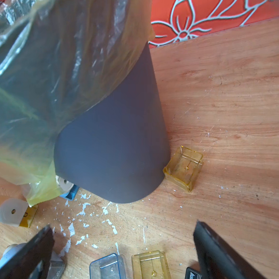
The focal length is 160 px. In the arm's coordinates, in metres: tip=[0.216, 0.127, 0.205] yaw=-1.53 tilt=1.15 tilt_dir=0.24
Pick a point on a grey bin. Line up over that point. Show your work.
Grey bin: pixel (112, 139)
Where the gripper would land: (176, 255)
Error right in the image ≈ -0.023 m
Error up in the image ≈ 0.085 m
Image right, in the arm's axes = (cos(yaw), sin(yaw)) = (cos(-1.53), sin(-1.53)) = (0.041, -0.999)
Image up, in the arm's axes = (-sin(yaw), cos(yaw)) = (0.999, 0.041)
Move = error right × image right + error up × image up = -0.023 × (0.041, -0.999) + 0.085 × (0.999, 0.041) = (0.084, 0.026) m
New position = tip + move = (0.216, 0.127) + (0.084, 0.026) = (0.300, 0.153) m
Distance to move = √(0.084² + 0.026²) = 0.088 m
Lined up to begin with (within 0.02 m)? 0.088 ≥ 0.02, so no
